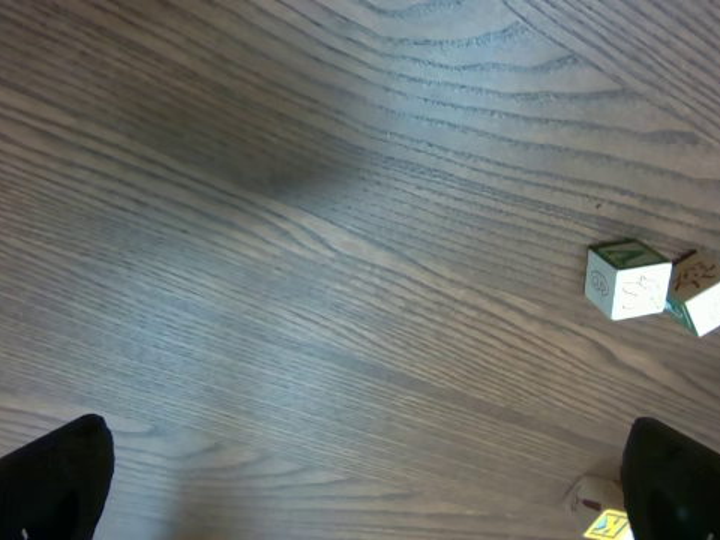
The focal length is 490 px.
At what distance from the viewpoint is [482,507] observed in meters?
0.361

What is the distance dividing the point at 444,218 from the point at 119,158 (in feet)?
0.521

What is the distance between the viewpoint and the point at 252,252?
250 mm

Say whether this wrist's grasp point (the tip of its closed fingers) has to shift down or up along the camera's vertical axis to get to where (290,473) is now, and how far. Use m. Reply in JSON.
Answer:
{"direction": "down", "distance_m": 0.101}

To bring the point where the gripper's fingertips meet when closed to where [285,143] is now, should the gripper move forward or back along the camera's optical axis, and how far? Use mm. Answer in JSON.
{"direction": "forward", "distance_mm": 132}

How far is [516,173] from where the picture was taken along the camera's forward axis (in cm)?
24.7

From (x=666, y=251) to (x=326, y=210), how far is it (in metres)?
0.197

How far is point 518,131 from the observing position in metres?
0.238

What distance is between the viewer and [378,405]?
12.00 inches

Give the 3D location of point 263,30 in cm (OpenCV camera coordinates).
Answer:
(-4.1, -10.1, 20.6)

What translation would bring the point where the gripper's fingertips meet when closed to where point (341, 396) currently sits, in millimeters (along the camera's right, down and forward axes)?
(-11, 44, 203)

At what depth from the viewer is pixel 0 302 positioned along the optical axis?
246mm

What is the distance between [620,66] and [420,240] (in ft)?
0.412

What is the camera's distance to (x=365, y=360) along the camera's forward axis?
0.288 meters

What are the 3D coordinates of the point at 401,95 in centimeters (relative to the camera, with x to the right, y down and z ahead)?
(1.9, -8.0, 22.4)

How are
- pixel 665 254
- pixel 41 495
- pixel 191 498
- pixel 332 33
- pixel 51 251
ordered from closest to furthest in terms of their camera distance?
1. pixel 41 495
2. pixel 332 33
3. pixel 51 251
4. pixel 665 254
5. pixel 191 498

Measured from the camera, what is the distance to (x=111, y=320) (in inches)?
10.14

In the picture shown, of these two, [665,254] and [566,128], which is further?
[665,254]

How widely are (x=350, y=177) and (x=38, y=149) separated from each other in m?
0.141

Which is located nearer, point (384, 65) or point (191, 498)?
point (384, 65)

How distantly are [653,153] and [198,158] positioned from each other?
0.228 m

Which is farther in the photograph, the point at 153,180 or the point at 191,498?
the point at 191,498

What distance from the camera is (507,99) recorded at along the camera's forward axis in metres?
0.230

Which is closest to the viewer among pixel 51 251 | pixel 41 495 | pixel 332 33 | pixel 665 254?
pixel 41 495

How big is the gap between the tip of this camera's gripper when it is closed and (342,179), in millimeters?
163

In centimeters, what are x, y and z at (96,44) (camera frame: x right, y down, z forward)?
(-10.9, -9.4, 20.0)

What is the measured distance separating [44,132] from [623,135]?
274 mm
